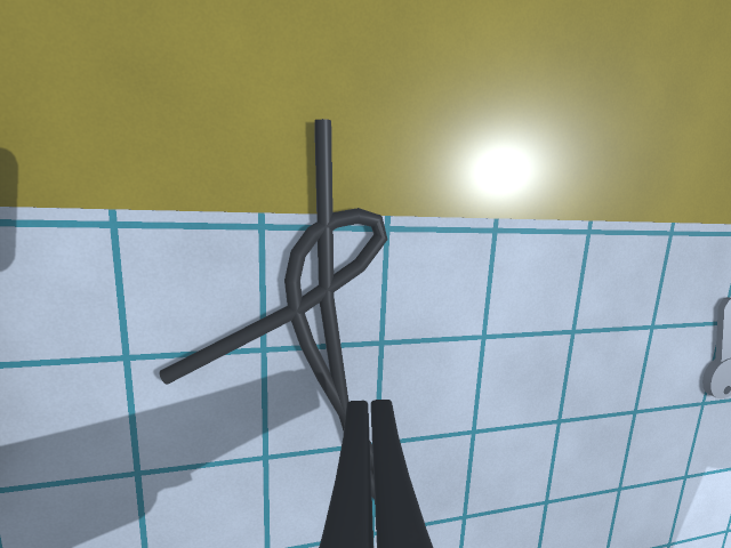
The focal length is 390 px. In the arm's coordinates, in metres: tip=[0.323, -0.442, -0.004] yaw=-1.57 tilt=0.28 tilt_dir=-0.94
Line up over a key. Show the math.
Key: pixel (722, 362)
Spot straight below the gripper: (352, 377)
Offset right in the picture: about 0.156 m
Offset up in the picture: about -0.018 m, after correcting for the viewing angle (in raw pixels, the point is above the landing spot)
Picture right, in the arm's axes = (cos(yaw), sin(yaw)) = (cos(-1.57), sin(-1.57)) = (0.001, -1.000)
Picture up, in the arm's axes = (-sin(yaw), cos(yaw)) = (1.000, 0.001)
Move = offset right * picture right + offset up * picture up = 0.156 * (0.001, -1.000) + (-0.018) * (1.000, 0.001) = (-0.018, -0.156) m
Target = tip + move = (0.323, -0.442) + (-0.018, -0.156) = (0.305, -0.598) m
Distance to move = sqrt((-0.018)^2 + (-0.156)^2) = 0.157 m
Lined up already (within 0.02 m)? 0.157 >= 0.02, so no
